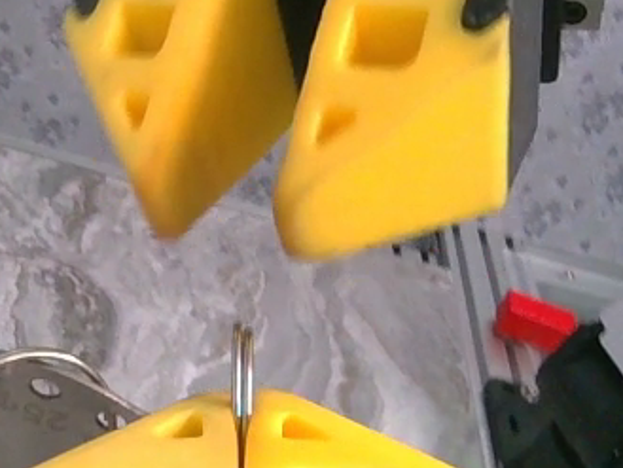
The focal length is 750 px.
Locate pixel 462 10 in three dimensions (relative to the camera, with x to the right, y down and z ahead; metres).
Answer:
(0.020, -0.030, 0.099)

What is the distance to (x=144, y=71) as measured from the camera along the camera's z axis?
0.11 meters

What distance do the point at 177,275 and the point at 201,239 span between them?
55 mm

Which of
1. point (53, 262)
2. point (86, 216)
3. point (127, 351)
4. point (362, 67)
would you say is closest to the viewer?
point (362, 67)

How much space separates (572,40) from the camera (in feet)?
2.24

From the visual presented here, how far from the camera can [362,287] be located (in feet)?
2.25

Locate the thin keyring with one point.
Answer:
[241,366]

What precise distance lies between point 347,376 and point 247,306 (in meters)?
0.10

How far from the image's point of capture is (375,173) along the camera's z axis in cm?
10.0

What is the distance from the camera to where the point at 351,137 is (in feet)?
0.32

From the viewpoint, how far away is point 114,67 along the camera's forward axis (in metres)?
0.11

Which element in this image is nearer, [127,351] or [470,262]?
[127,351]

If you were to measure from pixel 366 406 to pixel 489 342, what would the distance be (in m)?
0.16

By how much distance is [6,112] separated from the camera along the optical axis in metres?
0.75

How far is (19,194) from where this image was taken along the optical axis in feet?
2.08

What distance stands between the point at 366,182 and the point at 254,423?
0.04 m

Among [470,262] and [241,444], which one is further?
[470,262]

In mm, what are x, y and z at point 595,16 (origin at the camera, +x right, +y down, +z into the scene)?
(58, -45, 156)
